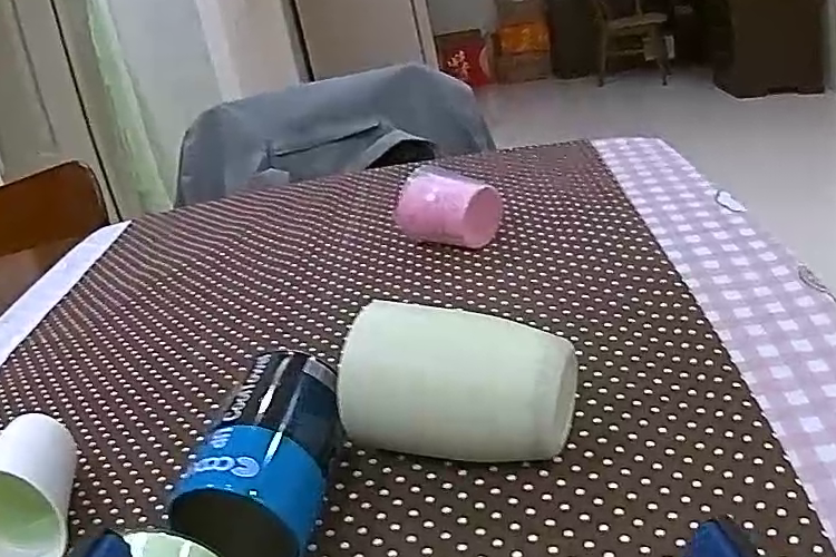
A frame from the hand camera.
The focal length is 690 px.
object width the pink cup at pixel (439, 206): 5.6 cm
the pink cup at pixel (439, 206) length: 8.8 cm
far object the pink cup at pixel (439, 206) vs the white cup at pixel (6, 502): The pink cup
